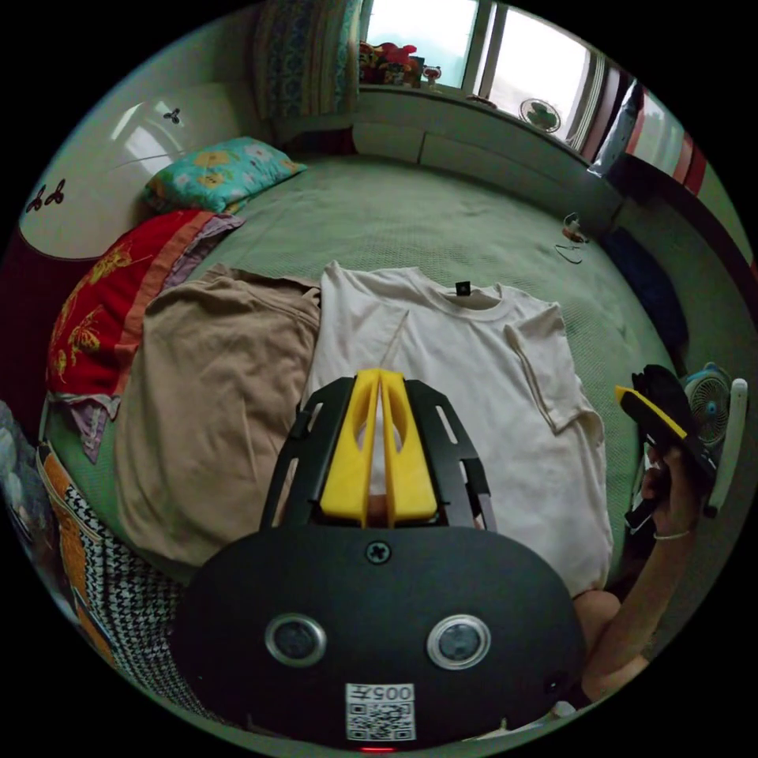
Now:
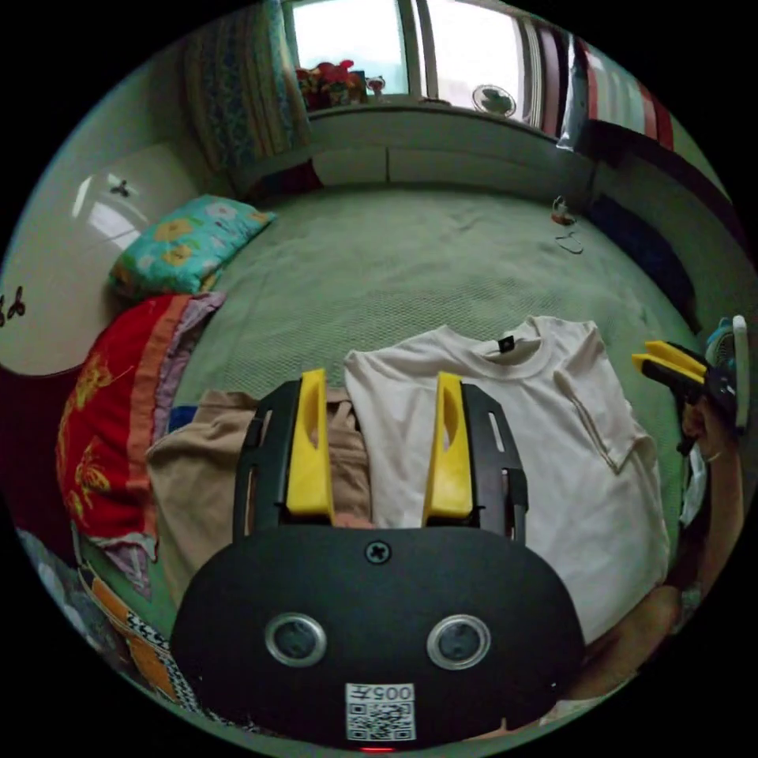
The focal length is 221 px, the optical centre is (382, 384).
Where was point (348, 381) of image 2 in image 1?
[323, 279]
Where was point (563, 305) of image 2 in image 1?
[535, 288]
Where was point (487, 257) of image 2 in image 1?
[479, 237]
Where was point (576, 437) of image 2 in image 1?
[515, 384]
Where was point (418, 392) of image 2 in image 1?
[377, 304]
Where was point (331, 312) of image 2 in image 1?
[328, 244]
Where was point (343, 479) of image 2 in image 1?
[295, 333]
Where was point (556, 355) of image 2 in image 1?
[511, 315]
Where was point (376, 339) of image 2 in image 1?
[357, 266]
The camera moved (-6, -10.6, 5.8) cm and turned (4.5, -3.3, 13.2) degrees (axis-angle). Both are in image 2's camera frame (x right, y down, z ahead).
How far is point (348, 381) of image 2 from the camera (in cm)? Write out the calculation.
Same point in image 1: (323, 279)
Lens distortion: too large to triangulate
Depth by eye ≈ 25.5 cm
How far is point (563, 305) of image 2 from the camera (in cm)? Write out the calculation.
Same point in image 1: (535, 288)
Lens distortion: too large to triangulate
Depth by eye ≈ 37.7 cm
